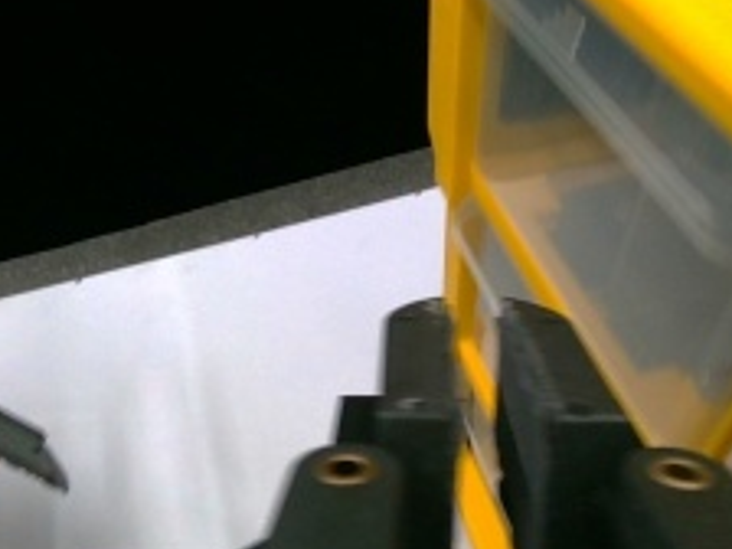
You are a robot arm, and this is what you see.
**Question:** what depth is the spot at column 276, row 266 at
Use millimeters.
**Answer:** Estimated at 494 millimeters.

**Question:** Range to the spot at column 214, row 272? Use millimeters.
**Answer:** It's 491 millimeters away.

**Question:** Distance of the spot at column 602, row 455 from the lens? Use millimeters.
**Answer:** Its depth is about 72 millimeters.

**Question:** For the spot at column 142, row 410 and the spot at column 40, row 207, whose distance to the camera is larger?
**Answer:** My answer is the spot at column 40, row 207.

